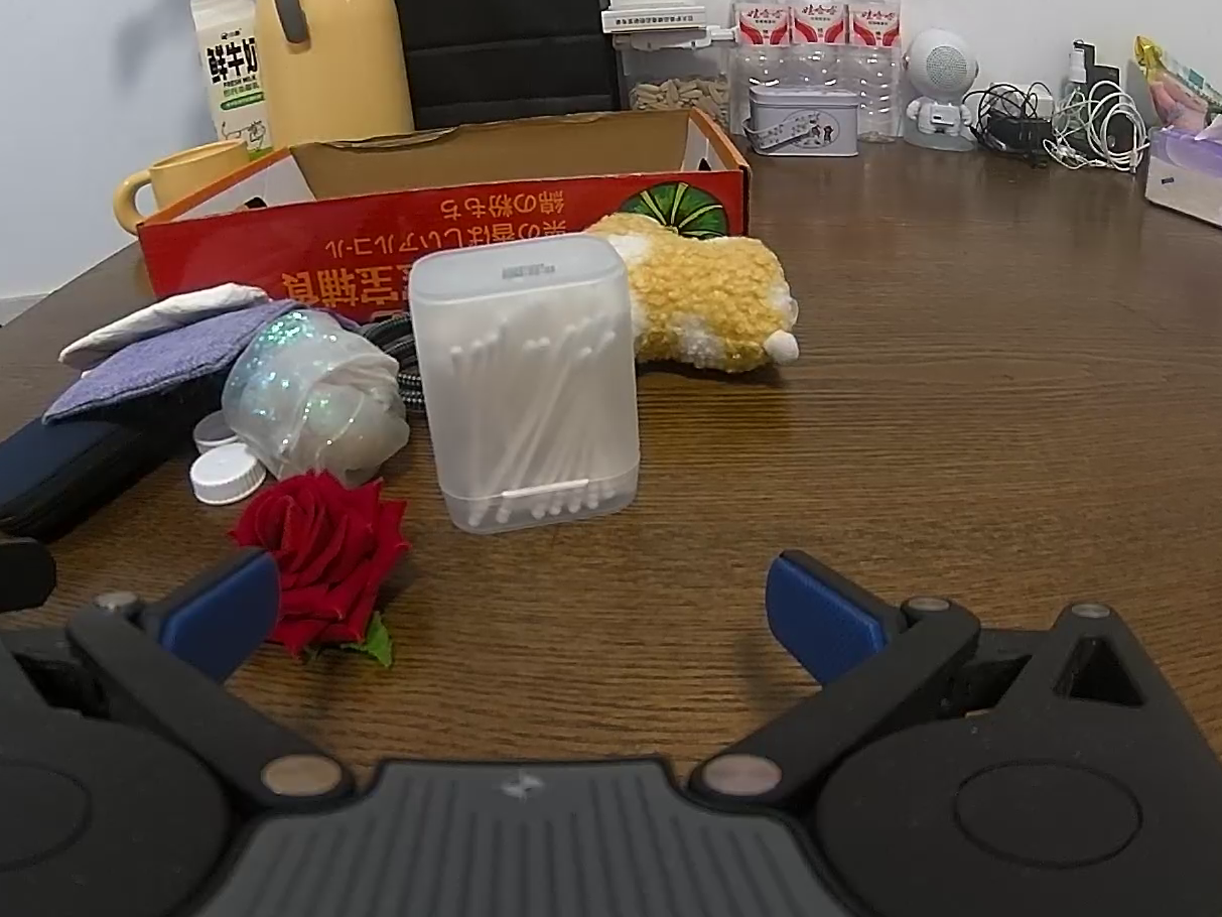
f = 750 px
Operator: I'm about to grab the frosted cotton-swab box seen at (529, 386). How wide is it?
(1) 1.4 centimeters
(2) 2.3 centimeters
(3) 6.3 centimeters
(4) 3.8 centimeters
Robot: (3) 6.3 centimeters
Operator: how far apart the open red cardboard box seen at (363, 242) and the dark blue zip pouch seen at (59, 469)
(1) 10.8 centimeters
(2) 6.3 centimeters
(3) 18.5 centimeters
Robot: (3) 18.5 centimeters
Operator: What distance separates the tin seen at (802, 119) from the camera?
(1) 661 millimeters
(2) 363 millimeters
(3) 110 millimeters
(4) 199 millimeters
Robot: (1) 661 millimeters
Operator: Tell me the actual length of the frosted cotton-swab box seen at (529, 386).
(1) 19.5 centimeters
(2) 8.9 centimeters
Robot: (2) 8.9 centimeters
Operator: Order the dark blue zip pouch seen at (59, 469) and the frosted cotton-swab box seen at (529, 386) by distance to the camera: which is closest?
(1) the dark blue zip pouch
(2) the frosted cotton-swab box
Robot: (2) the frosted cotton-swab box
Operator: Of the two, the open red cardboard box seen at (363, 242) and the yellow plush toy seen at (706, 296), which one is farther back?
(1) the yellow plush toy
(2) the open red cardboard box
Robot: (2) the open red cardboard box
